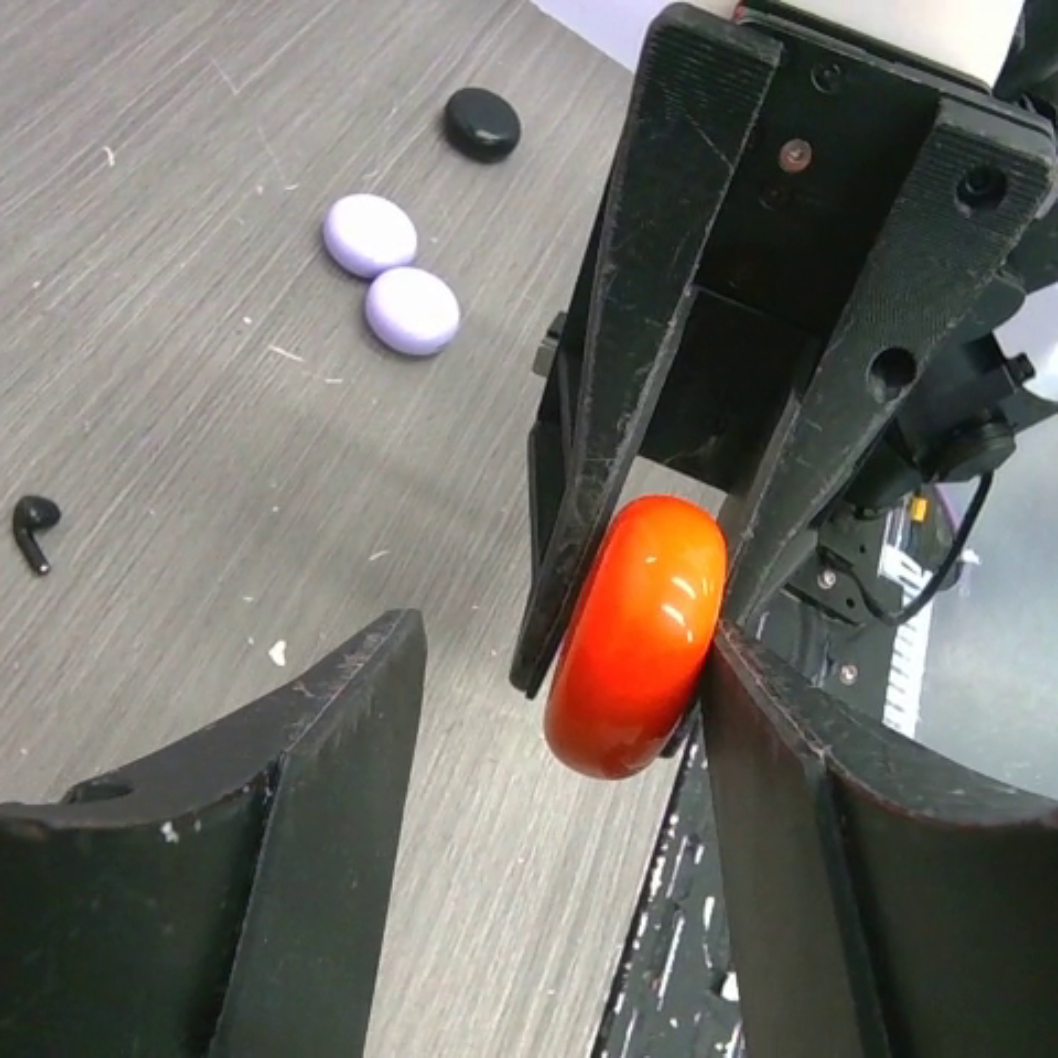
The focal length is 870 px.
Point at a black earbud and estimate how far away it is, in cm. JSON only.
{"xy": [36, 512], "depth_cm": 33.9}
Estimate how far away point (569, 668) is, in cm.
13.1
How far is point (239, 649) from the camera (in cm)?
35.9
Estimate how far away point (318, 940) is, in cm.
9.1
